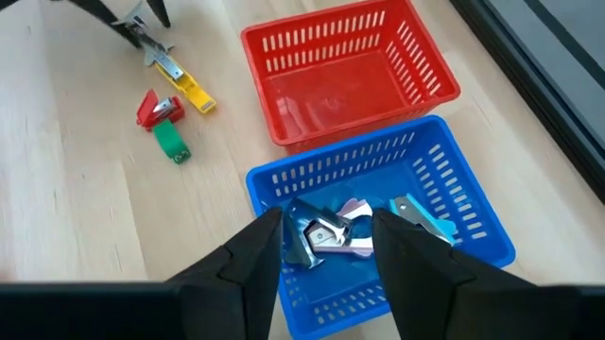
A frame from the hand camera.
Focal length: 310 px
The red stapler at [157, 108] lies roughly 22.3 cm from the fingertips.
